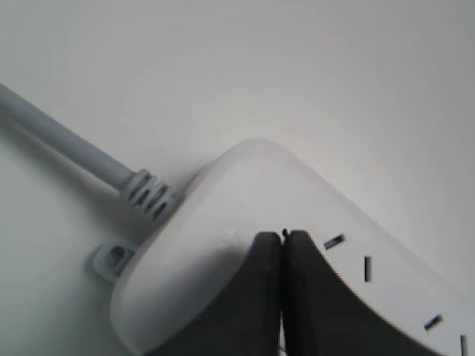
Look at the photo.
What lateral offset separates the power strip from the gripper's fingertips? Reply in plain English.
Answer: 7mm to the left.
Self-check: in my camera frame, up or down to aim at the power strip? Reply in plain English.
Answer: Looks like up.
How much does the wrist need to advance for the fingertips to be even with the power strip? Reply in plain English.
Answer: Around 21mm to go.
